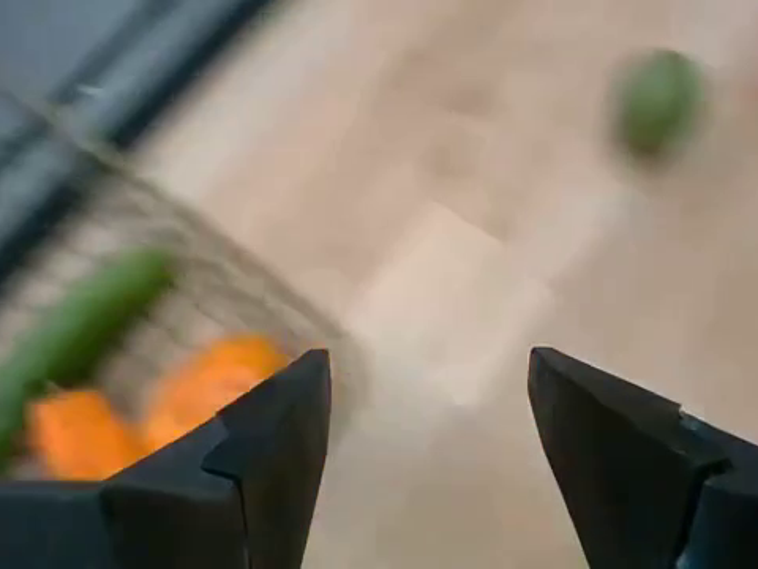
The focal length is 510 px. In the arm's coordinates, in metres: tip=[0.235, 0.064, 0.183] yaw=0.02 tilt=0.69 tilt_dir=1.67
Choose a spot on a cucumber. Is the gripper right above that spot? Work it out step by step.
Cucumber: pixel (60, 340)
Spot straight below the gripper: (421, 435)
Offset right in the image ≈ -0.207 m
Offset up in the image ≈ 0.051 m
Image right, in the arm's axes = (cos(yaw), sin(yaw)) = (cos(0.02), sin(0.02)) = (1.000, 0.020)
Image up, in the arm's axes = (-sin(yaw), cos(yaw)) = (-0.020, 1.000)
Move = offset right × image right + offset up × image up = -0.207 × (1.000, 0.020) + 0.051 × (-0.020, 1.000) = (-0.208, 0.047) m
Goal = tip + move = (0.235, 0.064) + (-0.208, 0.047) = (0.027, 0.111) m
Distance to move = √((-0.208)² + 0.047²) = 0.213 m
Lined up (within 0.02 m)? 0.213 ≥ 0.02, so no
